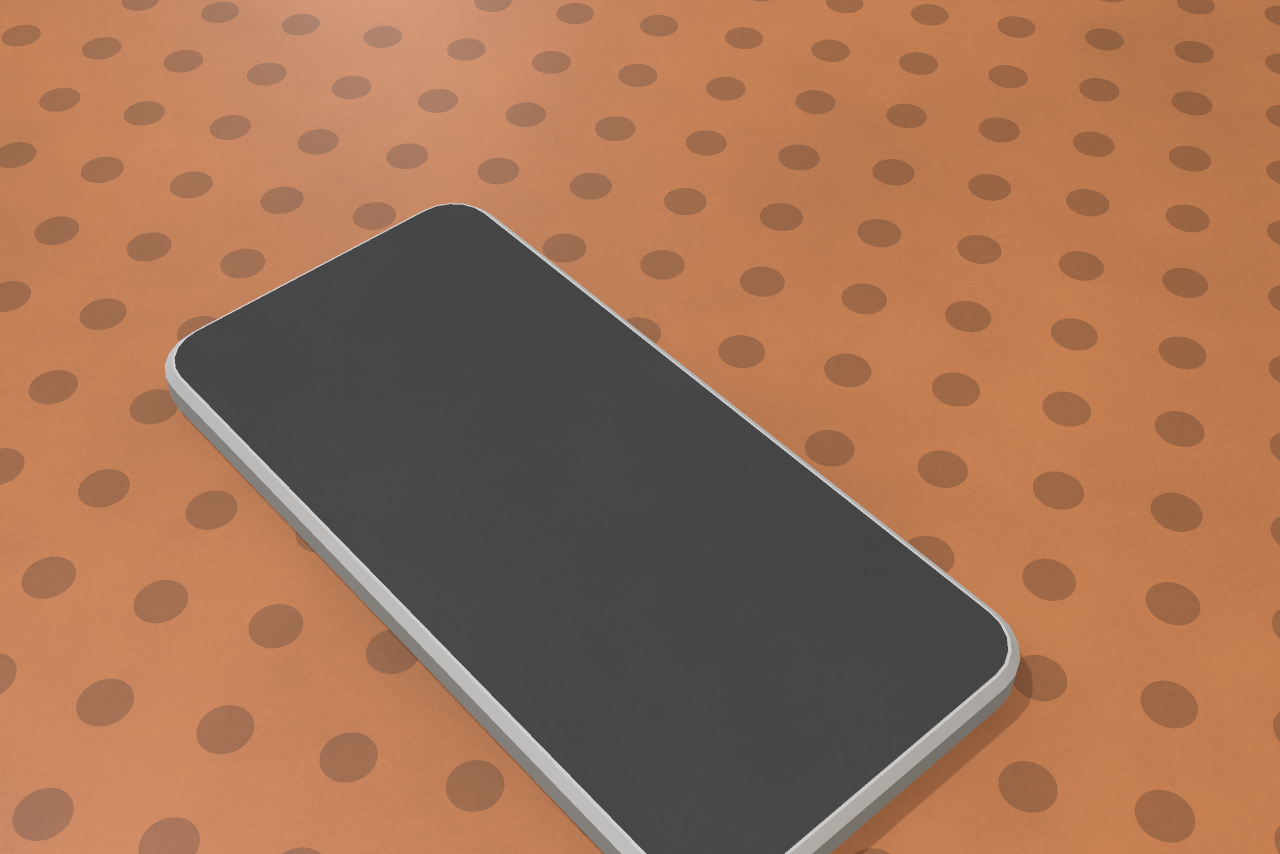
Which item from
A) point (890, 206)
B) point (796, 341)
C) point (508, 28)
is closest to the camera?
point (796, 341)

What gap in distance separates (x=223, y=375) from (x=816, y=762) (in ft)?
0.402

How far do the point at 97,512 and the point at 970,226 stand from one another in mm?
171

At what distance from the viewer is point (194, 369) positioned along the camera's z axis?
0.285 metres

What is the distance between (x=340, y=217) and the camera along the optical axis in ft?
1.068

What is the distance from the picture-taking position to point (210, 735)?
245 millimetres

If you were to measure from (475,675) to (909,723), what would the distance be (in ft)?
0.207

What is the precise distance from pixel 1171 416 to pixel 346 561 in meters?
0.144

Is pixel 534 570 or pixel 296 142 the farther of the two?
pixel 296 142

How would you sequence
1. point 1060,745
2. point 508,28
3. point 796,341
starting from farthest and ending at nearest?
point 508,28, point 796,341, point 1060,745

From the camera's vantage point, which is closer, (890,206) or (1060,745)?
(1060,745)

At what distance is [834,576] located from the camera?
25.6 centimetres

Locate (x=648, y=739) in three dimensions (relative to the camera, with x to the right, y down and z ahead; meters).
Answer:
(0.001, 0.044, 0.236)

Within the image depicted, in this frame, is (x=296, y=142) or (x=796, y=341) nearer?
(x=796, y=341)

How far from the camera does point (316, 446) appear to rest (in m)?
0.273

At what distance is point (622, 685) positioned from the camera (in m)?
0.242

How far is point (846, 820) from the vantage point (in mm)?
229

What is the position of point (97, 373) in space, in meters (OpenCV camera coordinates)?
(-0.097, -0.010, 0.296)

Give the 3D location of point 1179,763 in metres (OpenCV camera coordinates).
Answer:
(0.079, 0.049, 0.243)

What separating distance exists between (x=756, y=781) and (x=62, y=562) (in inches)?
4.66

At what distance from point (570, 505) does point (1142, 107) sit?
0.545 feet

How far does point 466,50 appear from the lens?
14.34 inches

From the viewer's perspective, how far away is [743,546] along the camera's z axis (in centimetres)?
26.0
